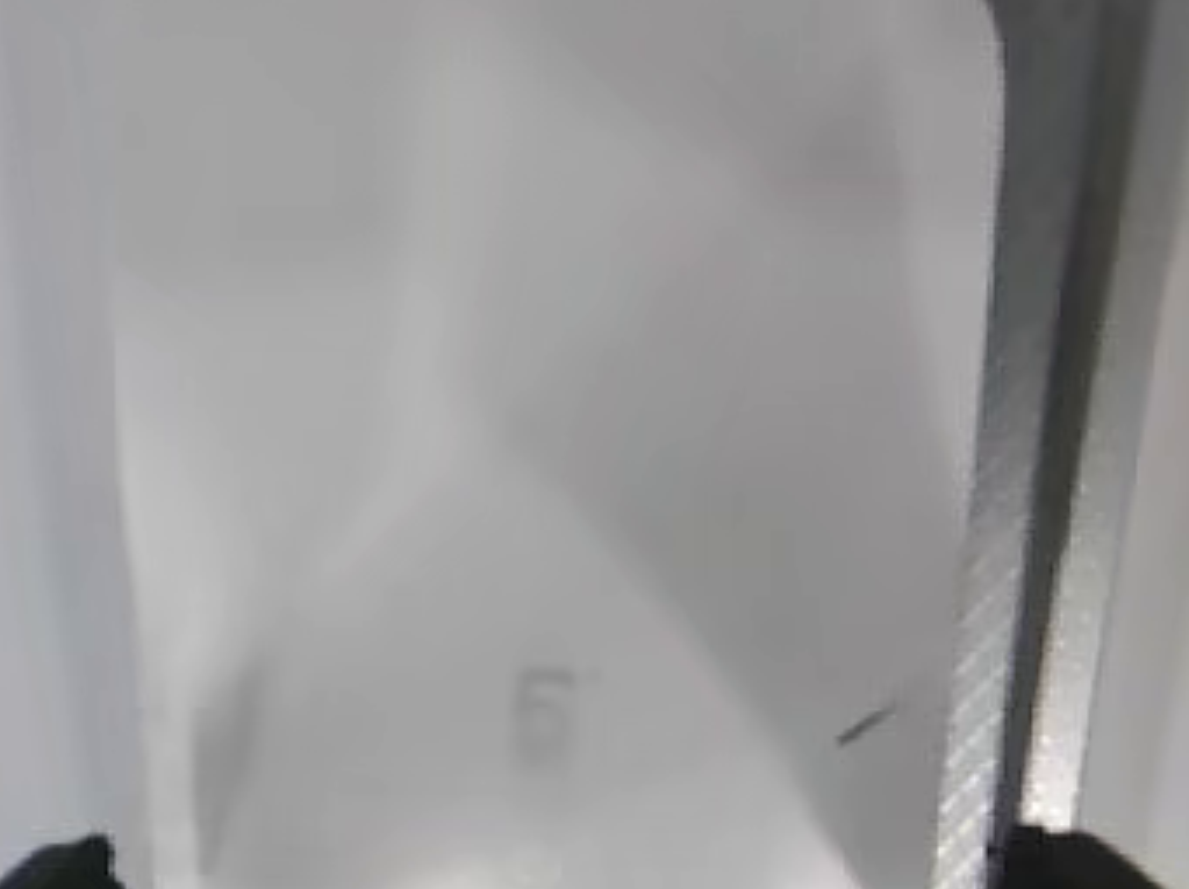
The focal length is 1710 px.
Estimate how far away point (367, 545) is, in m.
0.129
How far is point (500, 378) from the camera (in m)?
0.124
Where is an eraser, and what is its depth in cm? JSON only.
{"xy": [545, 622], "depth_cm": 13.0}
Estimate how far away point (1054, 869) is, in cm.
11.1
